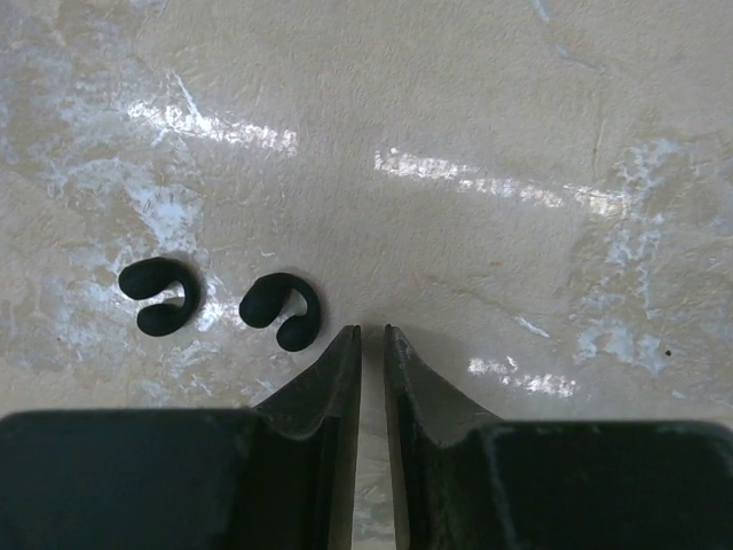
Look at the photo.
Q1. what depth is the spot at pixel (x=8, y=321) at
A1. 16.6 cm

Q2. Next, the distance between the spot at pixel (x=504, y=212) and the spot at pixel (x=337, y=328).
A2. 6.7 cm

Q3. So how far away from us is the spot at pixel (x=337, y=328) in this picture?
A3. 15.5 cm

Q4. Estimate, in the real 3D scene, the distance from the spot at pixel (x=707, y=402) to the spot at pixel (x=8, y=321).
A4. 24.9 cm

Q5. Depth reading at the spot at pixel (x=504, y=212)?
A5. 14.5 cm

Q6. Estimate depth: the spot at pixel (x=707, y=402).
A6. 14.8 cm

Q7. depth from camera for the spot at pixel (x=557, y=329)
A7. 14.9 cm

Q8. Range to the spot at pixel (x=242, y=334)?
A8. 15.8 cm

